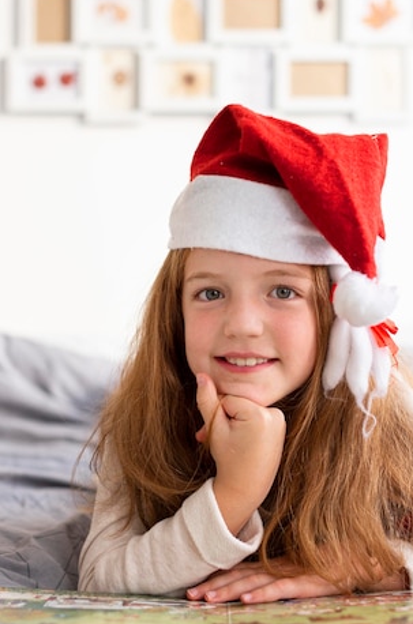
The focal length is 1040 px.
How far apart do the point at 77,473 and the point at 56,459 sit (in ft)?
0.33

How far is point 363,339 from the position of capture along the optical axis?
3.23 ft

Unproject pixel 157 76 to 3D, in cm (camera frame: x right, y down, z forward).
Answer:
(-13, -64, 284)

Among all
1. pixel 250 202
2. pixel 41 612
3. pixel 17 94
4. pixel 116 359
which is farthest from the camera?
pixel 17 94

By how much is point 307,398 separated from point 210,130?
298mm

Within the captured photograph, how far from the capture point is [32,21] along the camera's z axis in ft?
9.32

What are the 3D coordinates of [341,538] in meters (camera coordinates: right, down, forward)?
(0.13, 0.22, 1.01)

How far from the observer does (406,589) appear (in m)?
0.99

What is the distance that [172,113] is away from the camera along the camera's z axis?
2831 millimetres

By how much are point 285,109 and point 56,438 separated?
1.34 metres

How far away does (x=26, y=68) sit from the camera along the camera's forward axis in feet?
9.27

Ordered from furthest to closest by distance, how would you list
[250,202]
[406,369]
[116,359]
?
[116,359] → [406,369] → [250,202]

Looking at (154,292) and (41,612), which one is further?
(154,292)

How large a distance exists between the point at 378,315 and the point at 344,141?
0.60 feet

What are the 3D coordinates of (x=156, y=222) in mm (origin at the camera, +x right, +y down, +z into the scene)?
(-137, -243, 2852)

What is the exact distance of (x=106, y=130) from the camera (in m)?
2.84

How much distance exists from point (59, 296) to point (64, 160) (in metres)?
0.37

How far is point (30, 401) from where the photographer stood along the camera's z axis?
1.91m

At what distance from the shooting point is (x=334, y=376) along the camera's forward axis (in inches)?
39.8

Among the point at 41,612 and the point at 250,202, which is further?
the point at 250,202

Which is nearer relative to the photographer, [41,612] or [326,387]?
[41,612]

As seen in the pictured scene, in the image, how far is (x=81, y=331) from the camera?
2.87m

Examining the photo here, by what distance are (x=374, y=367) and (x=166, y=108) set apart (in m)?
1.94
